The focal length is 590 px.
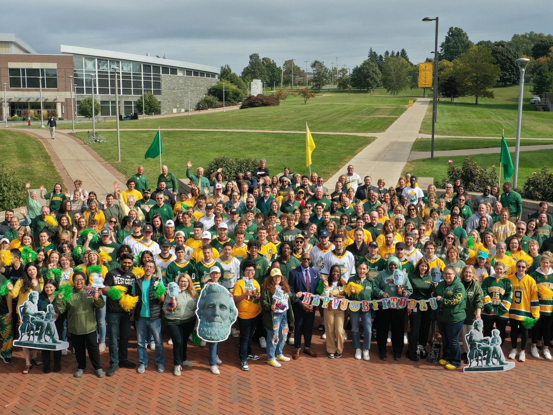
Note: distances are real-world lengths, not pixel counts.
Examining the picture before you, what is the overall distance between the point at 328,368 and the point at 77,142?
35511mm

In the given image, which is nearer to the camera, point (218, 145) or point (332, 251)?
point (332, 251)

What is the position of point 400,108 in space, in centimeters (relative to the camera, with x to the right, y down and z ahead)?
(1563, -1250, 7430)

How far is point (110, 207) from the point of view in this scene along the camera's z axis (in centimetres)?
1304

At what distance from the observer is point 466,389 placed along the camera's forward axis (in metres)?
8.14

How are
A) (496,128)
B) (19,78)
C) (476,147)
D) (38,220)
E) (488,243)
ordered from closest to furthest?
(488,243) → (38,220) → (476,147) → (496,128) → (19,78)

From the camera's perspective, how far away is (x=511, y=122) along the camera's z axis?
5541 cm

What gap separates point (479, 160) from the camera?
30109 mm

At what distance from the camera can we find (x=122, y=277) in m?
8.65

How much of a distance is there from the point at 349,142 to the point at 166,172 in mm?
24107

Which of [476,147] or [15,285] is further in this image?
[476,147]

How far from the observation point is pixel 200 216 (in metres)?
13.2

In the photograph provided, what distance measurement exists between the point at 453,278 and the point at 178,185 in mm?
15848

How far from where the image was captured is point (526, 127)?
171ft

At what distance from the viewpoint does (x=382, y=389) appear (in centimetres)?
818

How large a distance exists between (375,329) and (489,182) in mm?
11424

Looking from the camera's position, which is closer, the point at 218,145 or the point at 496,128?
the point at 218,145

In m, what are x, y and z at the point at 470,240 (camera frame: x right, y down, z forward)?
(3.46, 0.59, 10.50)

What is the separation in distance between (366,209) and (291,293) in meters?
4.94

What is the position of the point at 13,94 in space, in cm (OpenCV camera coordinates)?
(-3374, -1455, 7675)

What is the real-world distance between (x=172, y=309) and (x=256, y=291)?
1267mm

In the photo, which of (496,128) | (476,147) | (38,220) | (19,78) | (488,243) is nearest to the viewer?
(488,243)

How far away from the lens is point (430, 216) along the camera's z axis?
40.4 feet
